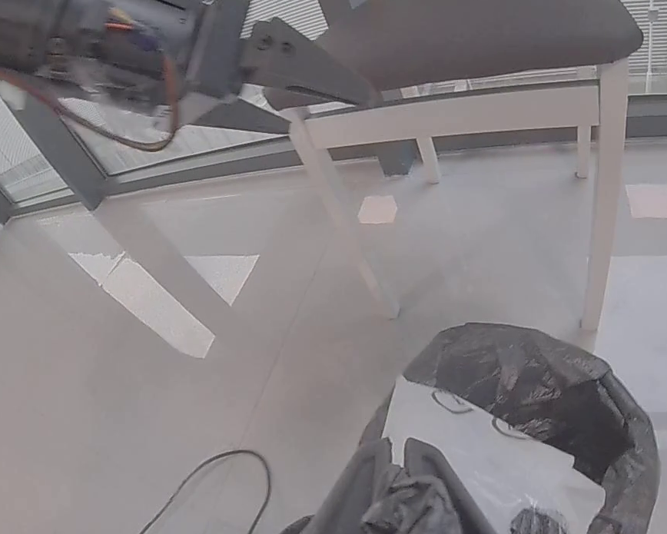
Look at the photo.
### what is distance of the surface at (208, 149) to the camera
53.8 in.

### what is distance of the surface at (597, 13) to the camera
10.0 in.

### what is distance of the surface at (82, 217) to the camera
65.6 in.

### what is distance of the surface at (81, 217) to the camera
65.8 in.

### what is distance of the surface at (174, 500) to the camera
24.4 in.

### what is distance of the surface at (621, 402) to the camera
9.8 in.

